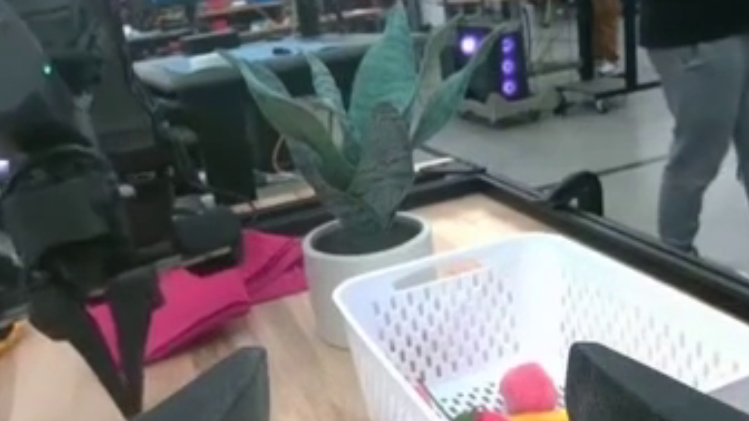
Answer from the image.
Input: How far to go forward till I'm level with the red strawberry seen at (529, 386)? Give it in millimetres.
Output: 260 millimetres.
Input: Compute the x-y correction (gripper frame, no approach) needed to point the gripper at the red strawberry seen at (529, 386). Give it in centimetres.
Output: 9.0 centimetres right, 16.2 centimetres down.
